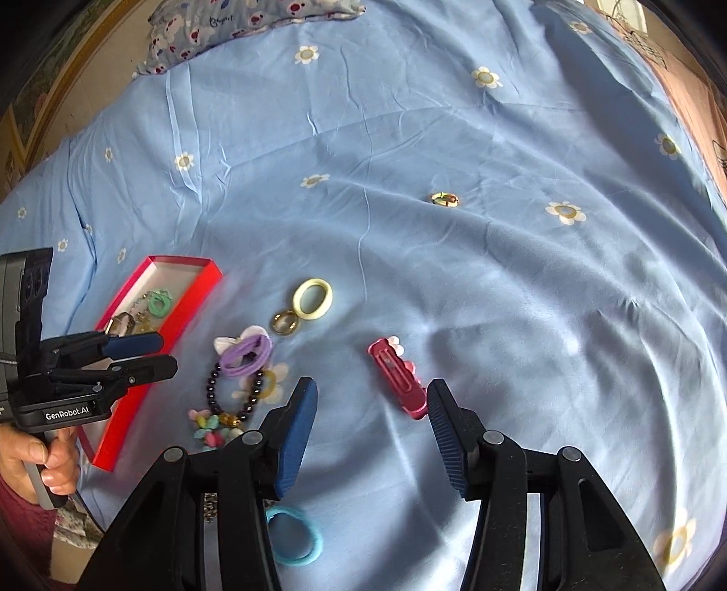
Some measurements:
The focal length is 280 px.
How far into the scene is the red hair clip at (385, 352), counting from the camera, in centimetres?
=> 17.7
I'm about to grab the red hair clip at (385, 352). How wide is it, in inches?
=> 0.7
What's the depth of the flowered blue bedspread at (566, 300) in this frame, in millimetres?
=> 164
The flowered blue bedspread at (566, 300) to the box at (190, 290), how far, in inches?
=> 14.1
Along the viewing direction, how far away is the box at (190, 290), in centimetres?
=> 26.9
